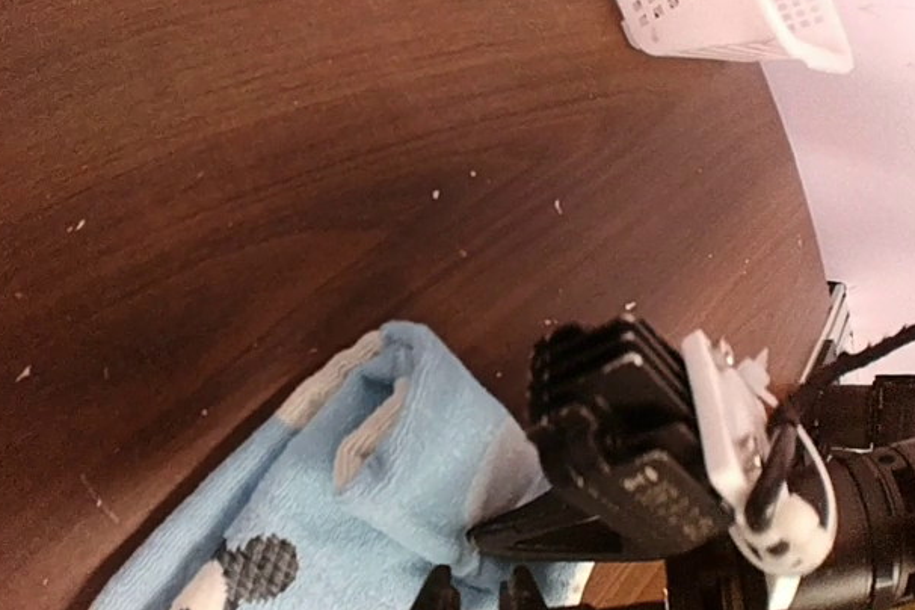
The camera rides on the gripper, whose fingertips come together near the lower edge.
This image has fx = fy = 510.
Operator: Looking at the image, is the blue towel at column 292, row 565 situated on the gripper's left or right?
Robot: left
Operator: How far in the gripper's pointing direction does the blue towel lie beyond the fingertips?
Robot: 1.1 in
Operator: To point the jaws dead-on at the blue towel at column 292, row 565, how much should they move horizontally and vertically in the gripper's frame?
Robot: left by 2.2 in and down by 1.4 in
